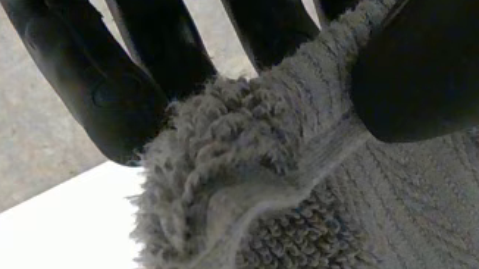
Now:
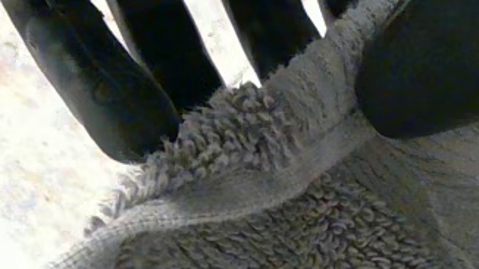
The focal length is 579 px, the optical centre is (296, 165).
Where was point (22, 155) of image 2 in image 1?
[10, 87]
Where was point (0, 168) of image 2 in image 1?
out of view
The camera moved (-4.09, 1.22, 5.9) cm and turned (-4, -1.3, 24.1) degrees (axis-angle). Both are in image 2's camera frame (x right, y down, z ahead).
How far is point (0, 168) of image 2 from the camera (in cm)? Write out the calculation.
Match in image 1: out of view, so can't triangulate
Estimated depth ≈ 49.1 cm
